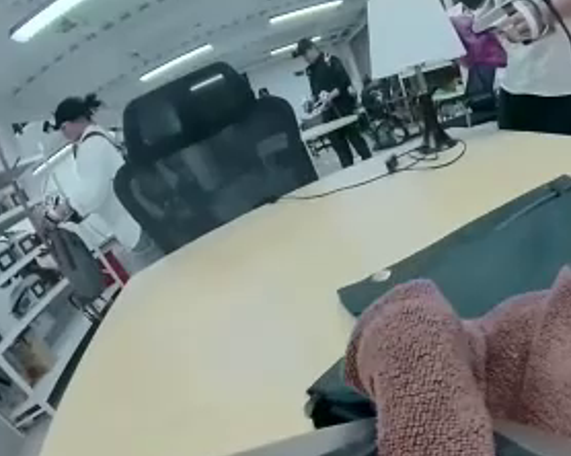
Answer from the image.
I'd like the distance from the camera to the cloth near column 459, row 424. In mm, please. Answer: It's 63 millimeters away.
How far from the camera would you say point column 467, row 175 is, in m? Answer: That's 0.45 meters.
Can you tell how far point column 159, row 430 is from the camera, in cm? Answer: It's roughly 28 centimeters from the lens.
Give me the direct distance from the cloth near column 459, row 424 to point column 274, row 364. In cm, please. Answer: 23 centimeters
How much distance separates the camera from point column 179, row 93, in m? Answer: Close to 0.89 meters.
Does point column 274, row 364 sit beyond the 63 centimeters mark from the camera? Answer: No
